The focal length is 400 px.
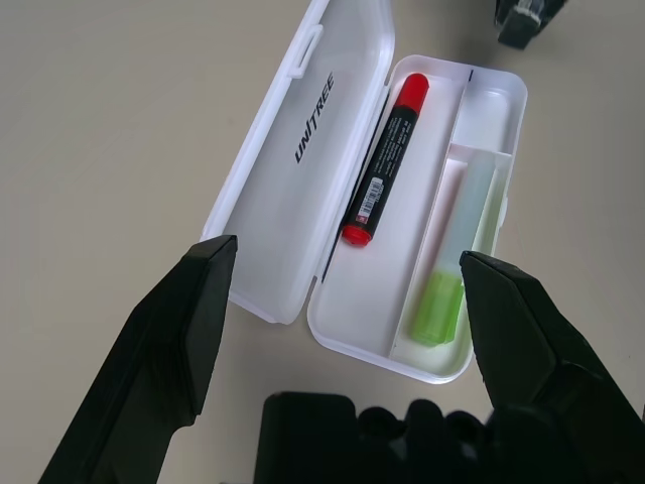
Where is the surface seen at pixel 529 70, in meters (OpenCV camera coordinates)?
(0.140, -0.117, 0.265)

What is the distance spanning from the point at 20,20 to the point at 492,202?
421mm

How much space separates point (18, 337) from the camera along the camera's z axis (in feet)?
0.775

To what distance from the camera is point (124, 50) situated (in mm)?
317

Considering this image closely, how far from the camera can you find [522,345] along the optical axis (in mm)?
86

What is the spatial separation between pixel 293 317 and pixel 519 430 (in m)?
0.155

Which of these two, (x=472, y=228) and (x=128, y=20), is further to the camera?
(x=128, y=20)

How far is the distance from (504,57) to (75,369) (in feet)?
1.101

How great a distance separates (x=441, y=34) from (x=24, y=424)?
360 mm

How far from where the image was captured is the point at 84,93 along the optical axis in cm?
30.5

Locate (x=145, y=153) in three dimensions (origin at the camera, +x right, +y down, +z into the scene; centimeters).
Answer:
(-12.2, -6.3, 27.4)

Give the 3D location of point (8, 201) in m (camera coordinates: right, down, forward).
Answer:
(-0.219, -0.030, 0.275)

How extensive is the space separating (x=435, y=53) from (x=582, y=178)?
0.424ft

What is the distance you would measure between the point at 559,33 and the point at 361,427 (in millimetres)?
316

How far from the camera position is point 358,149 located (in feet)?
0.784

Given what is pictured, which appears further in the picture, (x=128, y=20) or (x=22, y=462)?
(x=128, y=20)

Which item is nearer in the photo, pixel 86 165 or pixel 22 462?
pixel 22 462

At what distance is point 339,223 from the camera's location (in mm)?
226

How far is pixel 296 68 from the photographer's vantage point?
15.0 cm

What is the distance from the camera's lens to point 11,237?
264mm

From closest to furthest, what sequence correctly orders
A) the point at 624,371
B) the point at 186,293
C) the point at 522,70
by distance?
the point at 186,293
the point at 624,371
the point at 522,70

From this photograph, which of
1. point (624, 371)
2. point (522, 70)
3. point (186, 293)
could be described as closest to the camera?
point (186, 293)

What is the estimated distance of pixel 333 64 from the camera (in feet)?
0.674
